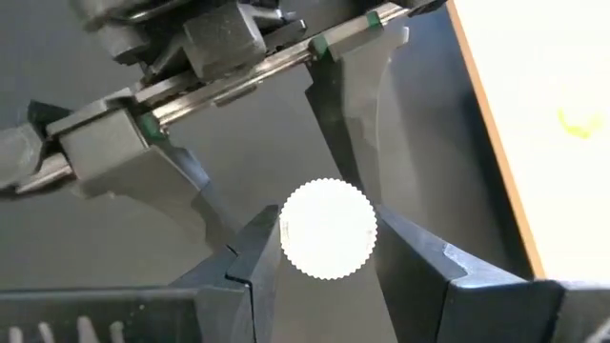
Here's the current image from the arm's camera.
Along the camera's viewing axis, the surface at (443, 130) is 12.0 inches out.
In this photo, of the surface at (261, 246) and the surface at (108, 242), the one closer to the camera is the surface at (261, 246).
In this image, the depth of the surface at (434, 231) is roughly 10.6 inches.
